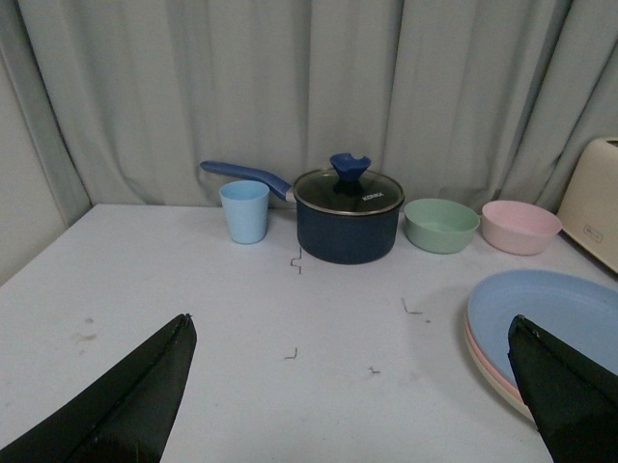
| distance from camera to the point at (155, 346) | 8 cm. |
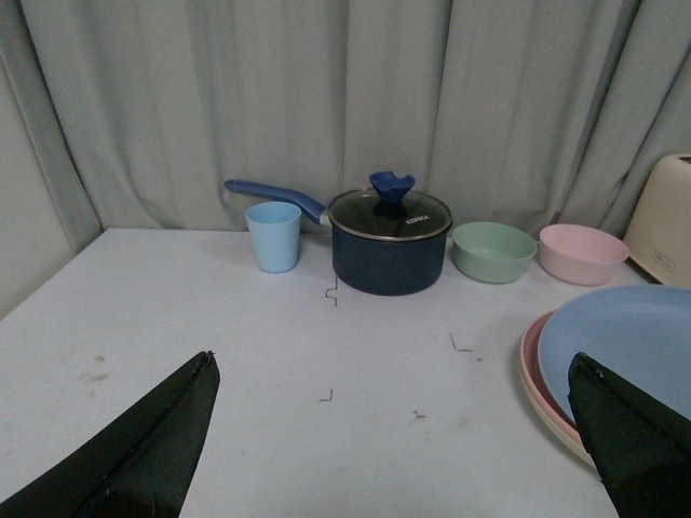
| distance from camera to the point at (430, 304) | 56 cm. |
